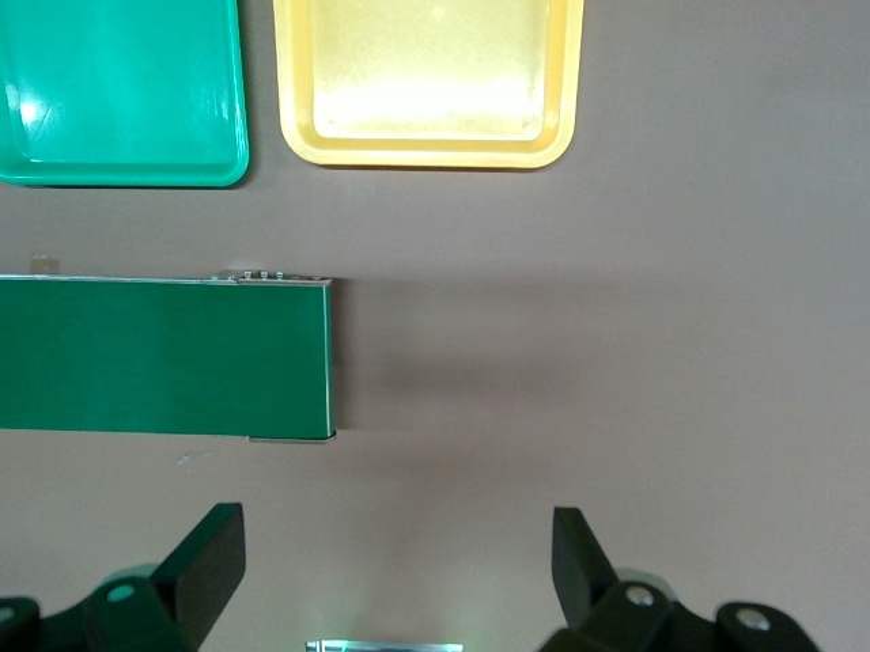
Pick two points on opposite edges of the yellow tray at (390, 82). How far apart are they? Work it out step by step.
True size: about 26.5 cm
Opposite edges: (279, 84), (577, 84)
Size in the image = 577 - 279 = 298 px
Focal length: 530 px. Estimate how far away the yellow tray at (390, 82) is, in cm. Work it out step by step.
Distance from the camera = focal length * true size / size in the image = 530 * 26.5 / 298 = 47.1 cm
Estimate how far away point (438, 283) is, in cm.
53.6
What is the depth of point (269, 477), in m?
0.60
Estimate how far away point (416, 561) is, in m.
0.63
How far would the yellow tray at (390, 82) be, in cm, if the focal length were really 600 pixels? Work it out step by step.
Distance from the camera = focal length * true size / size in the image = 600 * 26.5 / 298 = 53.4 cm
